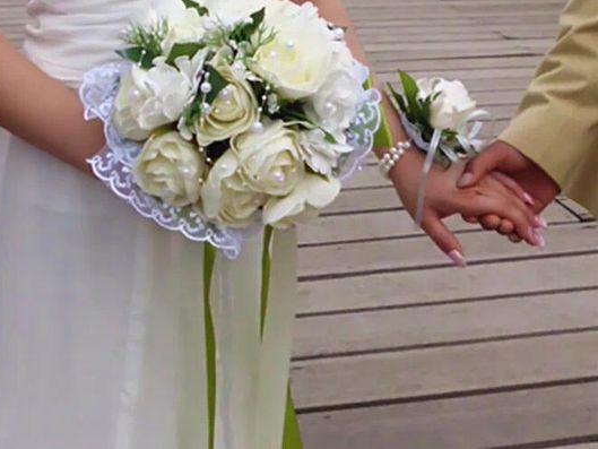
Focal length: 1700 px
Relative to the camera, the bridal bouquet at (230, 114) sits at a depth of 1.47 meters.
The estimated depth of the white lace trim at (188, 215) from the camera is 1.52 meters.
